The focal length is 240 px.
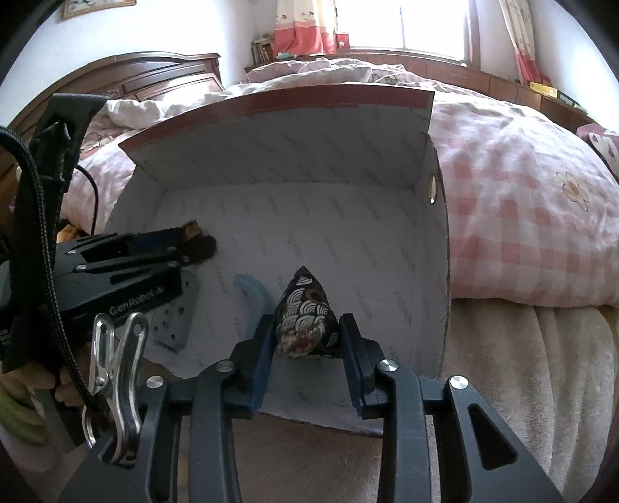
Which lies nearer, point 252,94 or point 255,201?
point 252,94

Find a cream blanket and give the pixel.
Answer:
[522,367]

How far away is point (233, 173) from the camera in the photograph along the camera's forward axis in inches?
7.88

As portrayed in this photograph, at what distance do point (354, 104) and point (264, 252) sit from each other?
0.121 m

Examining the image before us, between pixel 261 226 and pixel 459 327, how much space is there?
0.175 meters

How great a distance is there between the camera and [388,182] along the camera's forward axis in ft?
0.565

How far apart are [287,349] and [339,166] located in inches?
5.25

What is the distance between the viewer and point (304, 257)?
0.168m

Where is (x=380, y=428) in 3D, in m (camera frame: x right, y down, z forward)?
(0.031, 0.072, 0.080)

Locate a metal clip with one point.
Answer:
(115, 360)

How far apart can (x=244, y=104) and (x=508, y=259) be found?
0.689 ft

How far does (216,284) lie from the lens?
6.89 inches

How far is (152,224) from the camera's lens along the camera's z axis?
0.742 ft

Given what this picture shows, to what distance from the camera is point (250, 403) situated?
0.064 metres

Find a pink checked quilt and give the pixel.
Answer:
[522,201]

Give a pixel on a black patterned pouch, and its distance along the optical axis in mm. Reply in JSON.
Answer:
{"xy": [305, 321], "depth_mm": 106}

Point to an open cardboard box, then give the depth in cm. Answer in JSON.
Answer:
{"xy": [289, 154], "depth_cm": 16.7}

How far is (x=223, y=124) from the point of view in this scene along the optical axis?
14.4 centimetres

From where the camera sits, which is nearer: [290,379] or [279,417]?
[279,417]

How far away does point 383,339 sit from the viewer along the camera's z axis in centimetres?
13.6

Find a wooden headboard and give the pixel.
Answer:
(154, 77)

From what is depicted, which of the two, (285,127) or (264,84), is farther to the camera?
(264,84)

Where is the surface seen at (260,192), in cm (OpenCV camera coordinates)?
(-4.3, -6.1, 20.3)
